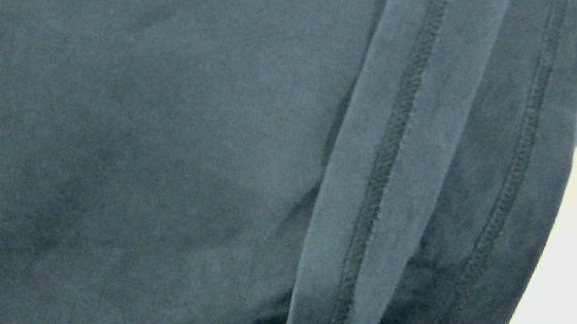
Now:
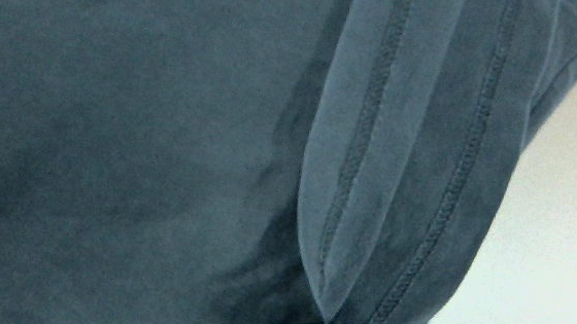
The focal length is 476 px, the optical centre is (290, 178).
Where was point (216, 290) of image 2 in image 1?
[262, 317]
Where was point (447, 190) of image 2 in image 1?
[496, 206]
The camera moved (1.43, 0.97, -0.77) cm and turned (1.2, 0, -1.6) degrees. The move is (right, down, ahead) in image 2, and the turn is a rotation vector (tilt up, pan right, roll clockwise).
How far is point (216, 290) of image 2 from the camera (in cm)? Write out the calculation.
Match in image 1: (262, 317)
Lens distortion: small
Without the rotation = (262, 317) rotated by (-1.2, 0, 1.6) degrees = (258, 327)
Parallax in x = 258 - 216 = 42 px
Pixels from centre = 258 - 290 = -32 px
Depth = (focal length * move right - pixels from centre * move ahead) / parallax = (476 * 1.43 - (-32) * (-0.77)) / 42 = (680.68 - 24.64) / 42 = 656.04 / 42 = 15.6 cm
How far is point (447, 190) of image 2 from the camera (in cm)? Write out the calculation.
Match in image 1: (496, 206)
Lens distortion: small
Without the rotation = (496, 206) rotated by (-1.2, 0, 1.6) degrees = (495, 222)
Parallax in x = 495 - 447 = 48 px
Pixels from centre = 495 - 290 = 205 px
Depth = (focal length * move right - pixels from centre * move ahead) / parallax = (476 * 1.43 - 205 * (-0.77)) / 48 = (680.68 - (-157.85)) / 48 = 838.53 / 48 = 17.5 cm
